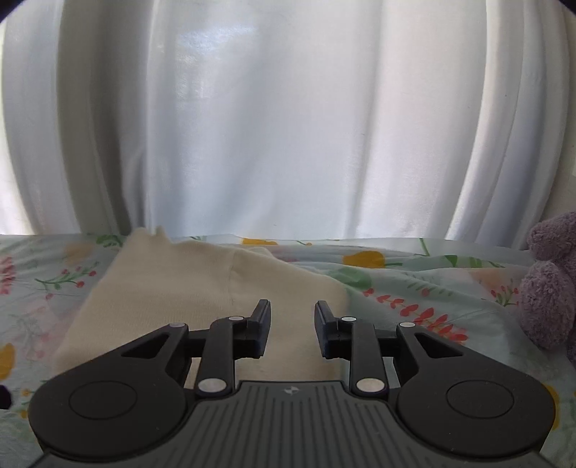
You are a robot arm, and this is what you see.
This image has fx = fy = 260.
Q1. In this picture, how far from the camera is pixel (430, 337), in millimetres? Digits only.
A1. 76

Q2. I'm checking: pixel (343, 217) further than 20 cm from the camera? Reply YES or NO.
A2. YES

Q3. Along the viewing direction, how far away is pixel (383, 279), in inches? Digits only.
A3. 12.1

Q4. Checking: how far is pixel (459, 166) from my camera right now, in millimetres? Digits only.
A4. 356

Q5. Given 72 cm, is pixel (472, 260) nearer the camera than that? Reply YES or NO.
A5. YES

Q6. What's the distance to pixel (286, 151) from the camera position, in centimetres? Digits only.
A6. 36.7

